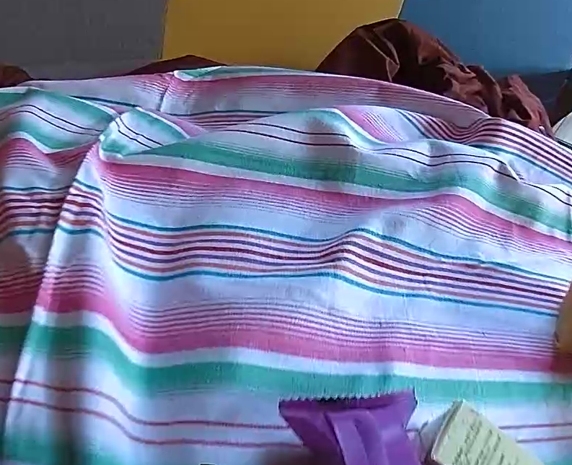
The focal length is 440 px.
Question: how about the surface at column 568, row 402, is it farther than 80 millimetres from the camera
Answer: Yes

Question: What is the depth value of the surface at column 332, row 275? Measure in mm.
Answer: 207 millimetres

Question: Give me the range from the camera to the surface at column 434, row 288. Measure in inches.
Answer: 8.9 inches

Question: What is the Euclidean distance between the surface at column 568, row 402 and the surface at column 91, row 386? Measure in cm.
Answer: 23.8 centimetres

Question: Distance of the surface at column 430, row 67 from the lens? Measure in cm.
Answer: 47.6 centimetres

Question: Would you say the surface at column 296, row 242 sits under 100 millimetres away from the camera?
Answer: No

